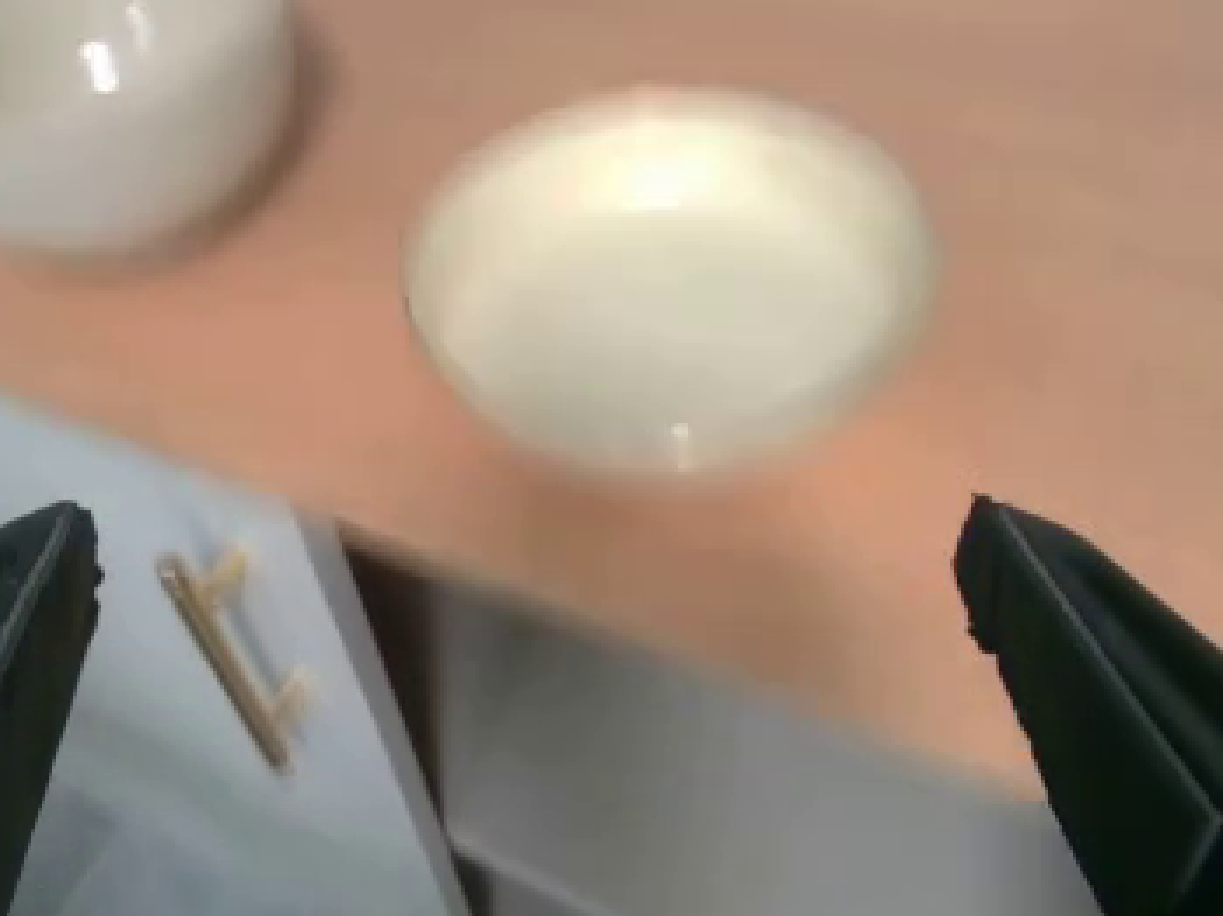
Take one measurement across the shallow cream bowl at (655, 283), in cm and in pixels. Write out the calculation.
Real size ≈ 15.4 cm
Edge pixels: (407, 283), (931, 283)
Size in the image = 931 - 407 = 524 px
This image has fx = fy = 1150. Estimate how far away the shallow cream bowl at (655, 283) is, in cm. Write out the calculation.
Depth = focal length · real size / size in the image = 1150 · 15.4 / 524 = 33.8 cm
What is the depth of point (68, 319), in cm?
39.8
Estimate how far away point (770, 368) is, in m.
0.334
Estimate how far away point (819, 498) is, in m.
0.306
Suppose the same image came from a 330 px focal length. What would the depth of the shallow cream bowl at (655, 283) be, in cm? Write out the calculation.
Depth = focal length · real size / size in the image = 330 · 15.4 / 524 = 9.7 cm
